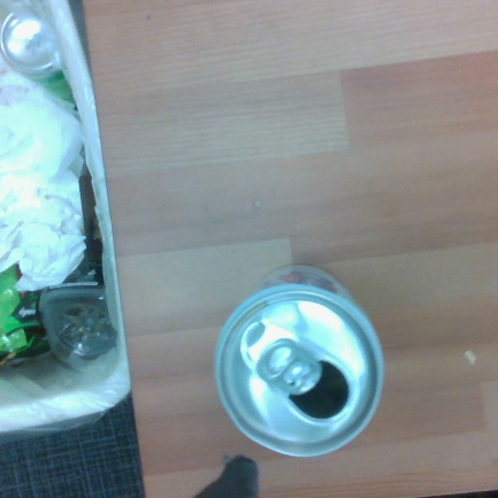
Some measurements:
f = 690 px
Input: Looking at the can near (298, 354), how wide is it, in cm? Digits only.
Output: 5.7
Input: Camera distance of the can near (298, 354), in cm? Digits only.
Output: 23.0
